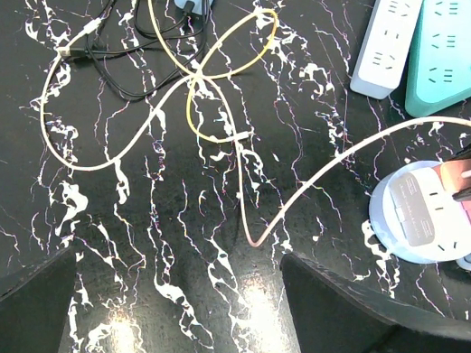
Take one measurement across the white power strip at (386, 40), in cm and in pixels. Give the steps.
Physical size ≈ 4.8 cm
Edge pixels: (365, 34), (409, 47)
Apparent size = √((409 - 365)² + (47 - 34)²) = 46 px
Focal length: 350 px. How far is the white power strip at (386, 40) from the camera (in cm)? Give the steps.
Distance from the camera = focal length × physical size / apparent size = 350 × 4.8 / 46 = 36.5 cm
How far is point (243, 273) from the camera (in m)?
0.36
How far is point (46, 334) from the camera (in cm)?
11.5
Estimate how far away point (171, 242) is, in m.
0.36
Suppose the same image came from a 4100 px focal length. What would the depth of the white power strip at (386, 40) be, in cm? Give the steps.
Distance from the camera = focal length × physical size / apparent size = 4100 × 4.8 / 46 = 427.8 cm
